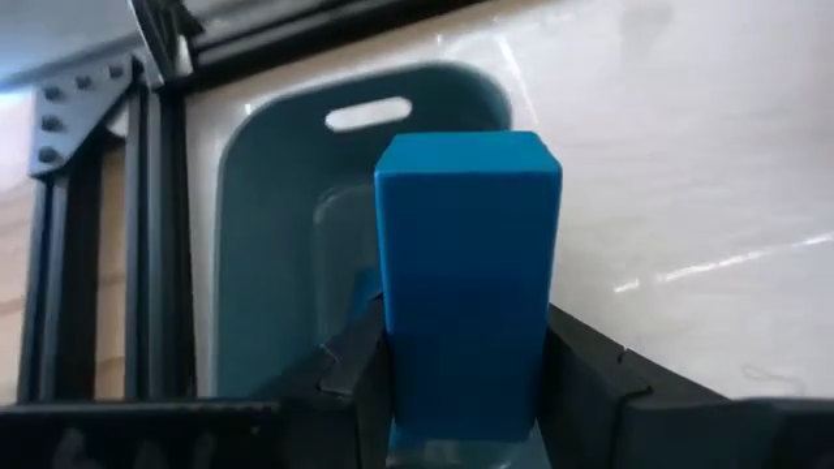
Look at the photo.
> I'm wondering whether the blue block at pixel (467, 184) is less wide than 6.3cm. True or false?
true
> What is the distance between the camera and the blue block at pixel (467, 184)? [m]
0.066
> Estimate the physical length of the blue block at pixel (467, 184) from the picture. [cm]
6.3
